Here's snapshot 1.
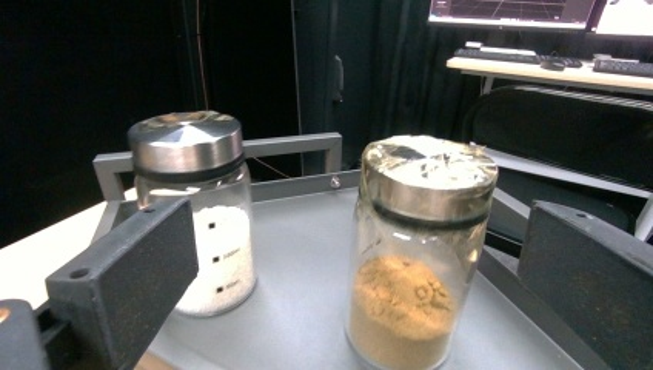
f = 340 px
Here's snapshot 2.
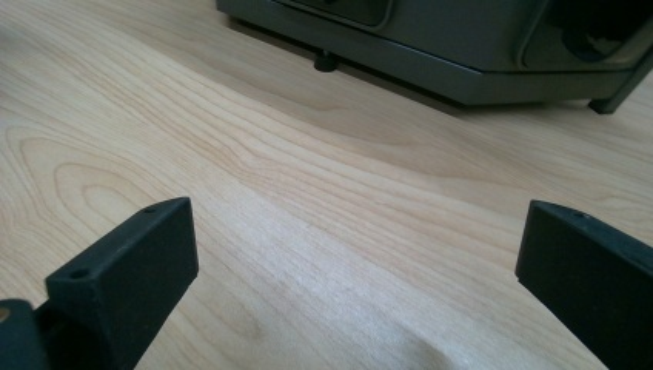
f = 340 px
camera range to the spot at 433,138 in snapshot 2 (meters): 0.22
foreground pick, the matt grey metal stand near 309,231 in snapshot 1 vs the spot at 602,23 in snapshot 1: matt grey metal stand near 309,231 in snapshot 1
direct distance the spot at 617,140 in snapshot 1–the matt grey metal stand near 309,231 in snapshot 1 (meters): 0.79
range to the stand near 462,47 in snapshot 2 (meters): 0.21
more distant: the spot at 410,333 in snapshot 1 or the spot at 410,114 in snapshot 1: spot at 410,114 in snapshot 1
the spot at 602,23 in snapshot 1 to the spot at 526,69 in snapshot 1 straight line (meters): 0.52
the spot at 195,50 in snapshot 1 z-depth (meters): 1.25
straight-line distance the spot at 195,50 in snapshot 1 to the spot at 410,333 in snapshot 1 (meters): 1.35
